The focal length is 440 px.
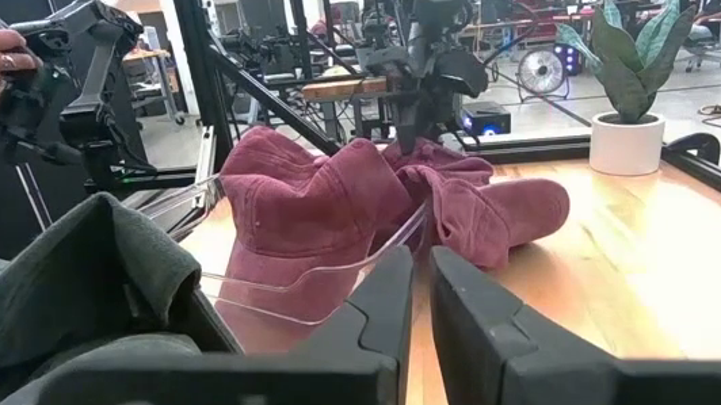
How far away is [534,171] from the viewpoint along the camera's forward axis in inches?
28.03

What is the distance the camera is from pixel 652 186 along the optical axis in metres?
0.59

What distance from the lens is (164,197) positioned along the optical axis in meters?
0.82

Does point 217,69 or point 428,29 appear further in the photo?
point 217,69

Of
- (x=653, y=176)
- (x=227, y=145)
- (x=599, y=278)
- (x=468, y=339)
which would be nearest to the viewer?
(x=468, y=339)

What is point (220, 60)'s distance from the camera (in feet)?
2.47

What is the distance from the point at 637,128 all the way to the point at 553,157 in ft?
0.53

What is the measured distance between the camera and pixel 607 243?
47.2 centimetres

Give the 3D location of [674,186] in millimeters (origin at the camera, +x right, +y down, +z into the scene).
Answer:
(428, -22, 581)

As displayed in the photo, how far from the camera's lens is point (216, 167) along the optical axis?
2.662ft

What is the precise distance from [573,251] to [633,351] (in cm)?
15.7

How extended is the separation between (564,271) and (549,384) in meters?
0.43

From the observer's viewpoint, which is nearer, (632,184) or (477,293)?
(477,293)

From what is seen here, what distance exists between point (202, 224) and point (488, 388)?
67.6cm

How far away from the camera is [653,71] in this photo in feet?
1.85

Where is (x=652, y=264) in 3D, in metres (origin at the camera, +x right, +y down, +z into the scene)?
(0.290, 0.062, 0.423)

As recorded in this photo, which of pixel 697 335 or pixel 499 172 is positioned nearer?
pixel 697 335

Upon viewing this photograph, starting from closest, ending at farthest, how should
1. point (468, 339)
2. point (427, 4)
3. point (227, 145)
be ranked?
point (468, 339) < point (427, 4) < point (227, 145)

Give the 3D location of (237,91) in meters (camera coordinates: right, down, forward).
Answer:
(-0.226, -0.205, 0.818)

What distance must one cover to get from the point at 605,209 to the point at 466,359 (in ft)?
1.83

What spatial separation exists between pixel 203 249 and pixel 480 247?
37.9 cm

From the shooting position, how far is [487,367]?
66 mm

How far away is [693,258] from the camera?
423 millimetres
